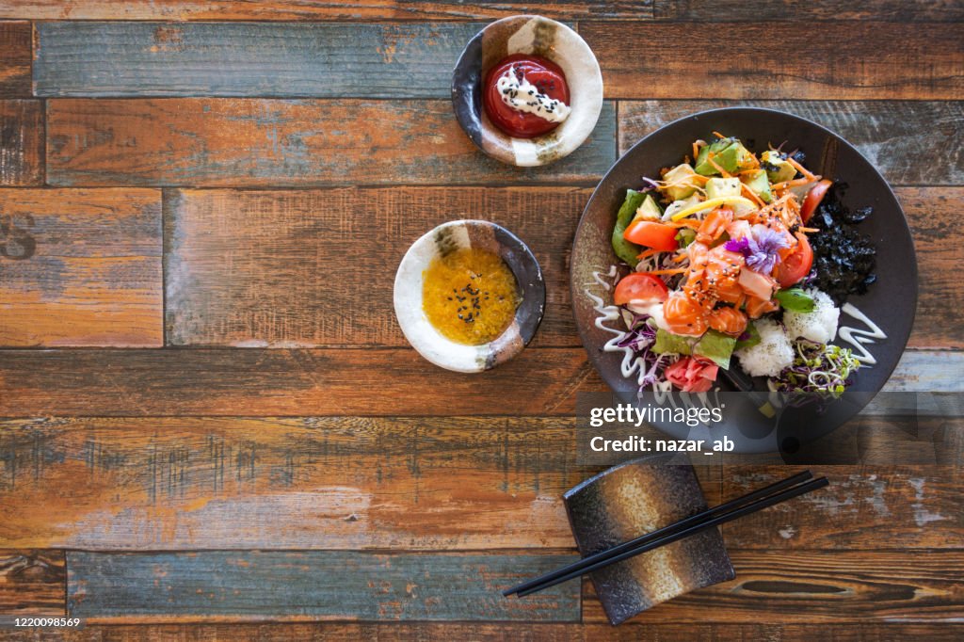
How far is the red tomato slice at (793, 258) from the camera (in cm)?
78.4
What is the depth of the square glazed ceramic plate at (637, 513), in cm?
85.2
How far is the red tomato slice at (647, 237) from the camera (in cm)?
80.0
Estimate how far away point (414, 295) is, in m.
0.831
